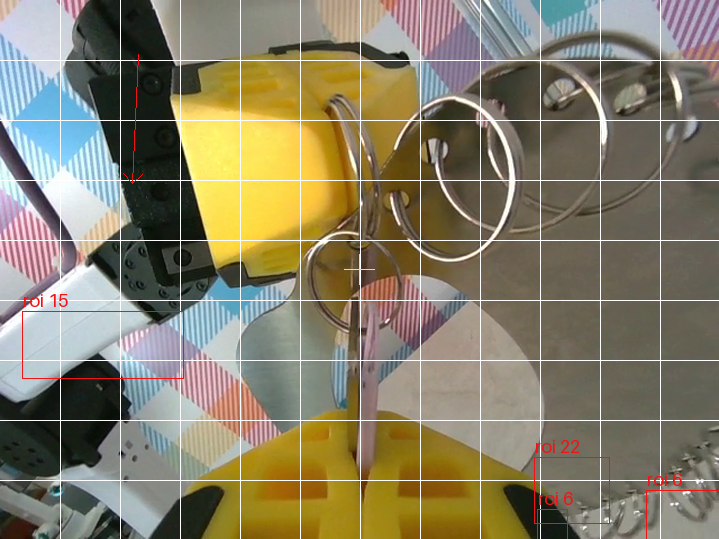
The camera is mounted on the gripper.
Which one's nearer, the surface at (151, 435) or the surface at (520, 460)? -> The surface at (520, 460).
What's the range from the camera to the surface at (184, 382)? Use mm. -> Approximately 779 millimetres.
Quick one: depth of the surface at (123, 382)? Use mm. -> Approximately 401 millimetres.
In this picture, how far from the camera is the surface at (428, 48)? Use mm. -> Approximately 699 millimetres.
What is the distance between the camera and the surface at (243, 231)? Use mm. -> Approximately 81 millimetres.
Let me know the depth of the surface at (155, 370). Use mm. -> Approximately 765 millimetres.
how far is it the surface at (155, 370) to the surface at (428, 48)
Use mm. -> Approximately 705 millimetres.
